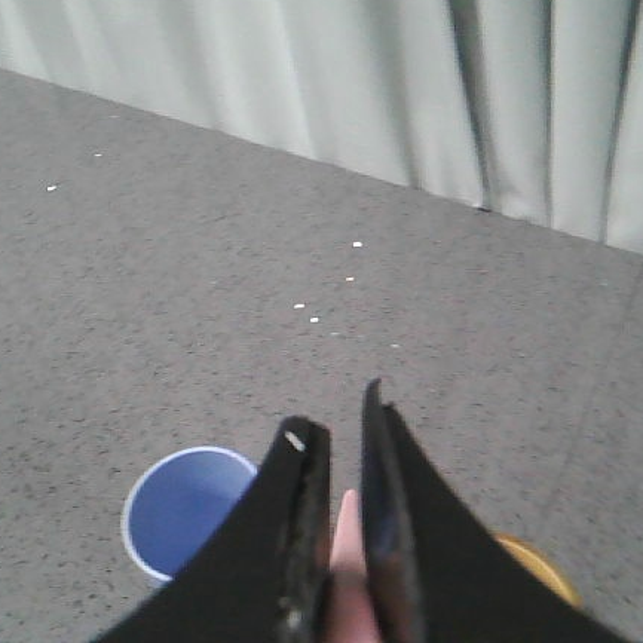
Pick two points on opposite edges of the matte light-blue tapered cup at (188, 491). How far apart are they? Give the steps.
Real size ~ 7.4 cm
Edge pixels: (132, 558), (224, 449)
Size in pixels = sqrt((224 - 132)**2 + (558 - 449)**2) = 143 px
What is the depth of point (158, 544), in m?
0.413
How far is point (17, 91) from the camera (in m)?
0.970
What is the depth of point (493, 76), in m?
0.617
